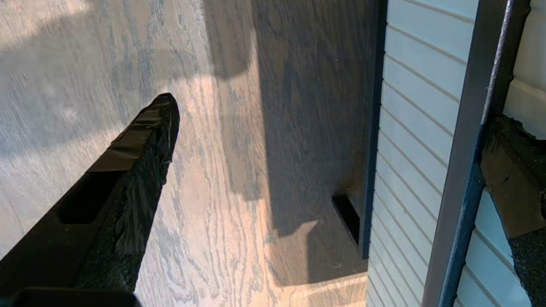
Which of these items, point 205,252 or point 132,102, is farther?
point 205,252

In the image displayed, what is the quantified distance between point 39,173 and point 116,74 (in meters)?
0.138

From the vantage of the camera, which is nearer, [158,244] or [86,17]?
[86,17]

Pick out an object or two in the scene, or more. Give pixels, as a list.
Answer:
- black handle strip (488,70)

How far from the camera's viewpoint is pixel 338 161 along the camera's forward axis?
45.3 cm

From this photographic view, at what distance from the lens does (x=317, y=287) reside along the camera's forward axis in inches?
22.33

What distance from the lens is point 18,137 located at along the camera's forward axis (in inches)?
14.62

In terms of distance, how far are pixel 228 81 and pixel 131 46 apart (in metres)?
0.095

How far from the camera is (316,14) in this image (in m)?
0.358

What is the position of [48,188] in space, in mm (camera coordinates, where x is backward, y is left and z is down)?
(-405, 237, 36)

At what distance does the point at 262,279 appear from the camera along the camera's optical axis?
0.536 meters

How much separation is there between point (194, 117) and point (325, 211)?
21.2 cm

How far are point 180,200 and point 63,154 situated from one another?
0.428ft

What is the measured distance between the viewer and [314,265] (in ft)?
1.776

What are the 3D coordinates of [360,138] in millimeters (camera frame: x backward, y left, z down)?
(-442, -105, -18)

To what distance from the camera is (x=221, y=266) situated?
1.668 ft

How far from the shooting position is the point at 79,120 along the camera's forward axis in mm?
374

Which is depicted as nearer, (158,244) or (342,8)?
(342,8)
